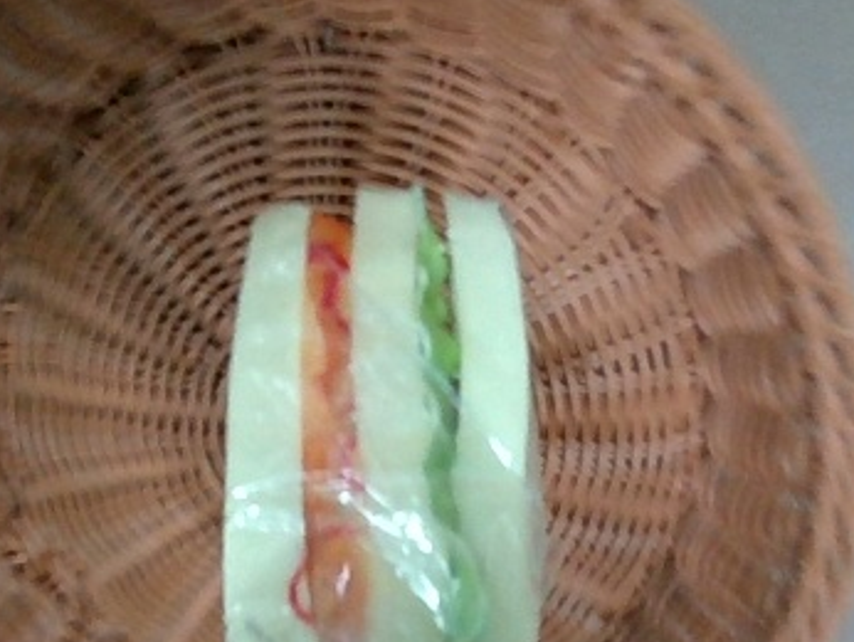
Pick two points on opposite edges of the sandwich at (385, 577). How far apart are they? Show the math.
Actual size ≈ 4.3 cm
Opposite edges: (225, 577), (539, 577)
Size in the image = 539 - 225 = 314 px
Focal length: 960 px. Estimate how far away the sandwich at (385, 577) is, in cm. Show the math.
Distance from the camera = focal length · actual size / size in the image = 960 · 4.3 / 314 = 13.1 cm
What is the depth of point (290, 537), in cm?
13.0
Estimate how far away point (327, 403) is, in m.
0.135
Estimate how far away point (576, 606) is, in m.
0.288
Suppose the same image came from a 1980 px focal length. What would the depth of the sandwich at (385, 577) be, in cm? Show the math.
Distance from the camera = focal length · actual size / size in the image = 1980 · 4.3 / 314 = 27.1 cm
